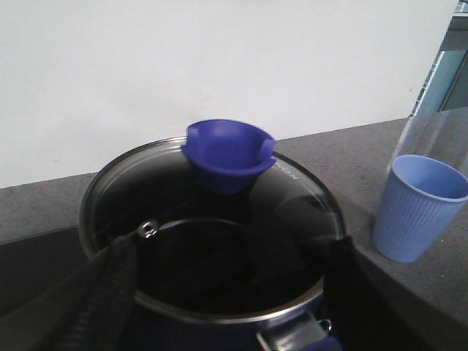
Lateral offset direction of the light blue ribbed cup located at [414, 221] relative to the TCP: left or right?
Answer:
Right.
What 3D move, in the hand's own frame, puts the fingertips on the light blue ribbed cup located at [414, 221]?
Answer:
7.5 inches to the right, 4.6 inches down and 9.1 inches forward.
